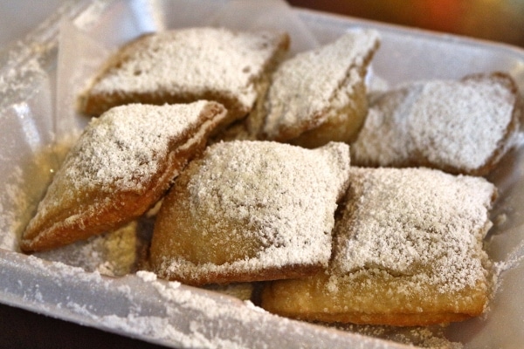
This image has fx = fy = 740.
How wide is the fried dough pastry near (x=399, y=253), so I know how far to open the claw? (Unit: centimeters) A rough figure will do. Tell me briefly. -> About 6 centimetres across.
